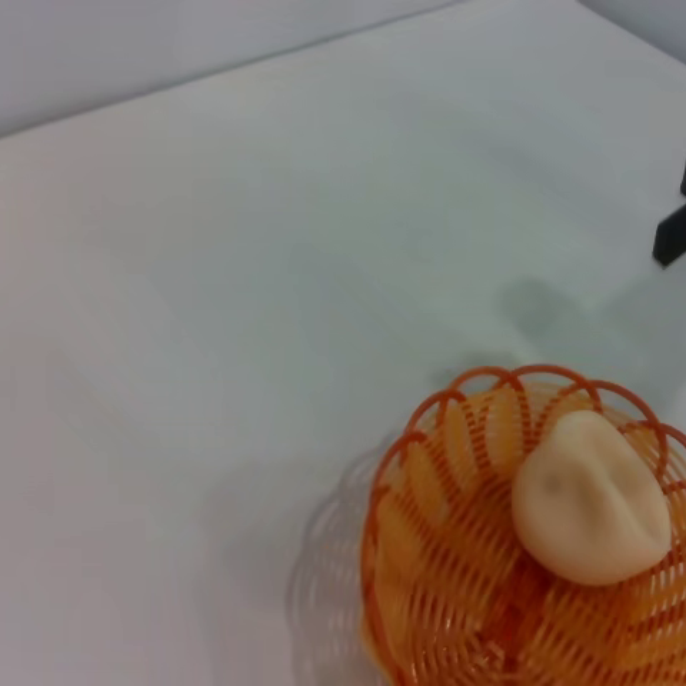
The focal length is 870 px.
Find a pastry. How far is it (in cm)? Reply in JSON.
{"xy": [588, 500], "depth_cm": 32.2}
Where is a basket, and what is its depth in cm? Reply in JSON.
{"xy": [435, 570], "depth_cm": 32.4}
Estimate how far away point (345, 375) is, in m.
0.39
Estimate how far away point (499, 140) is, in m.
0.61
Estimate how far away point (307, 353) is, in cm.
39.6
